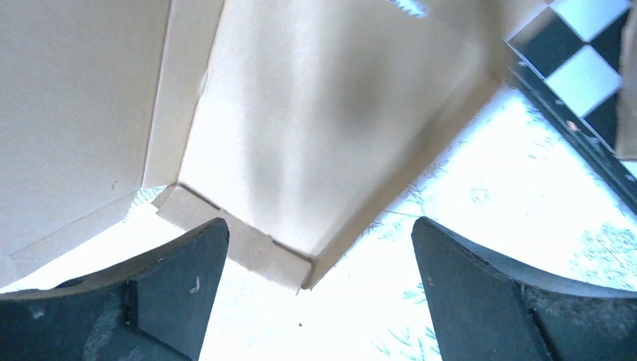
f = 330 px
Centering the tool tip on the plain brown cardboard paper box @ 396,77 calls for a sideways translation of six centimetres to the right.
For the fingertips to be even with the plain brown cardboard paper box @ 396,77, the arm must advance fourteen centimetres.
